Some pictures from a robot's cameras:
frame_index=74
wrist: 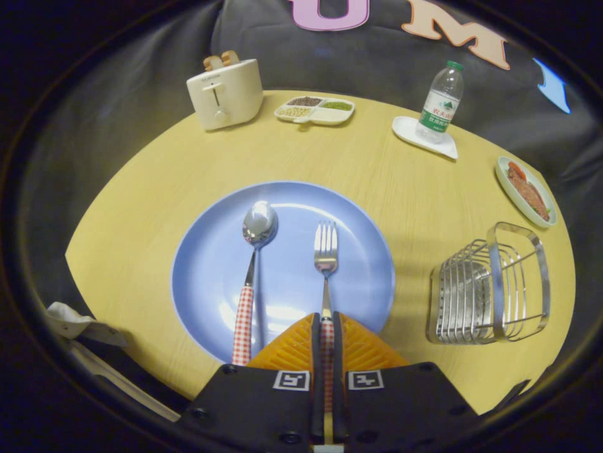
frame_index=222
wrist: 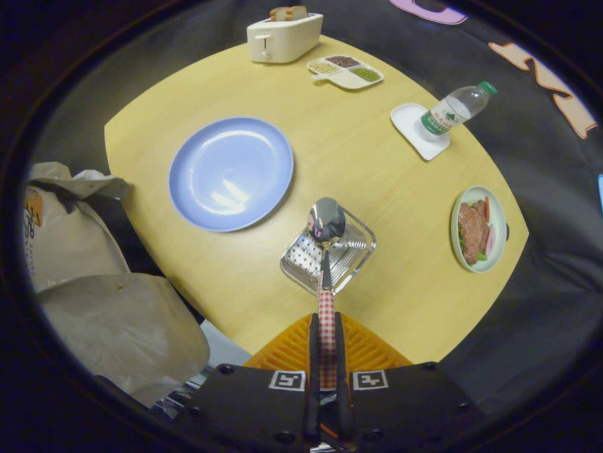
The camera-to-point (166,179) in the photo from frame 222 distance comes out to thirty-three centimetres.
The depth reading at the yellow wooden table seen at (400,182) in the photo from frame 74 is twenty-six centimetres.
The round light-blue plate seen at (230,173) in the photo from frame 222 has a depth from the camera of thirty-two centimetres.
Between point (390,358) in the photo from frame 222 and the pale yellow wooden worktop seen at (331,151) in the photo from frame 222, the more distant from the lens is the pale yellow wooden worktop seen at (331,151) in the photo from frame 222.
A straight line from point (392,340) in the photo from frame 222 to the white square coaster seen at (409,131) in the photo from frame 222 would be forty-eight centimetres long.
